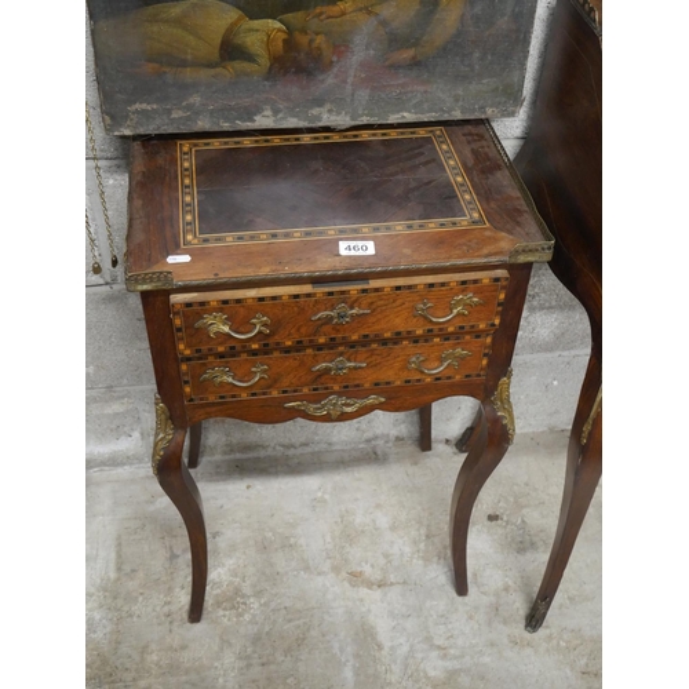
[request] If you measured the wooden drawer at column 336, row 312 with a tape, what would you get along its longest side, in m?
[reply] 0.36 metres
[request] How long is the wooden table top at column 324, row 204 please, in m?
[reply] 0.46 metres
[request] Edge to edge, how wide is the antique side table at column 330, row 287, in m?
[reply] 0.47 metres
